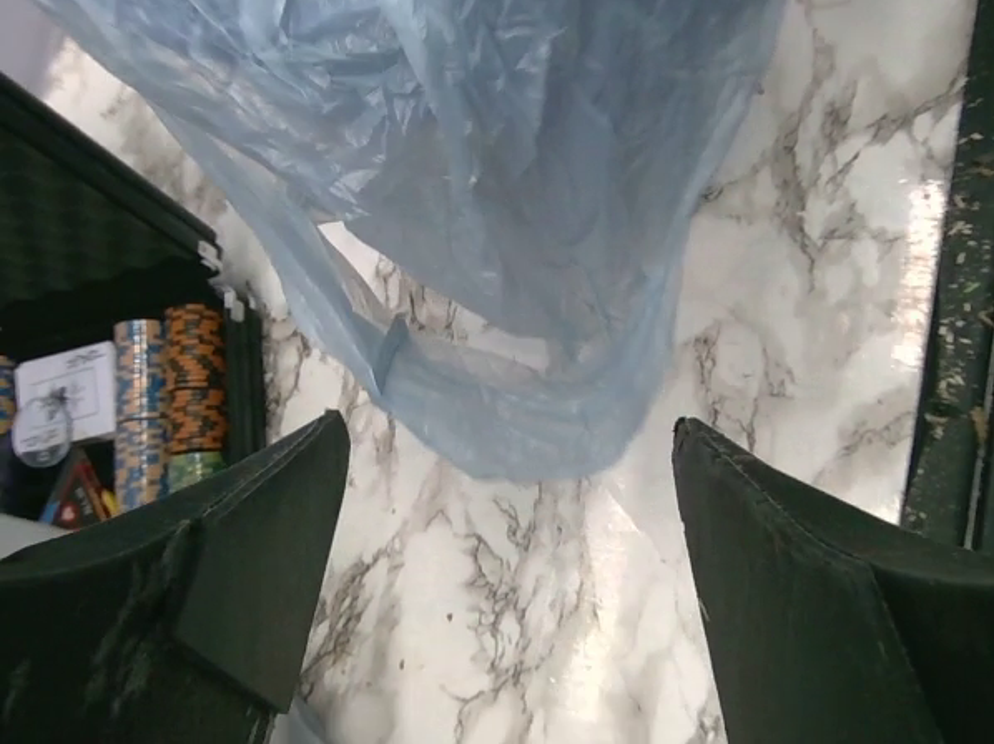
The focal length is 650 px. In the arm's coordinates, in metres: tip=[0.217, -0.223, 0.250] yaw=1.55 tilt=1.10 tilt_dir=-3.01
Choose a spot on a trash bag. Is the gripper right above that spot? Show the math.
Trash bag: at (516, 117)
Where the gripper would land: (647, 466)
Offset right in the picture ≈ 0.008 m (measured in the arm's xy plane; from this camera angle, the point appears left of the landing spot)
Offset up in the picture ≈ 0.067 m
Picture right, in the arm's axes = (cos(yaw), sin(yaw)) = (cos(1.55), sin(1.55)) = (0.021, 1.000)
Picture up, in the arm's axes = (-sin(yaw), cos(yaw)) = (-1.000, 0.021)
Move = offset right × picture right + offset up × picture up = 0.008 × (0.021, 1.000) + 0.067 × (-1.000, 0.021) = (-0.067, 0.009) m
Goal = tip + move = (0.217, -0.223) + (-0.067, 0.009) = (0.150, -0.214) m
Distance to move = √((-0.067)² + 0.009²) = 0.068 m
Lined up (within 0.02 m)? 0.068 ≥ 0.02, so no
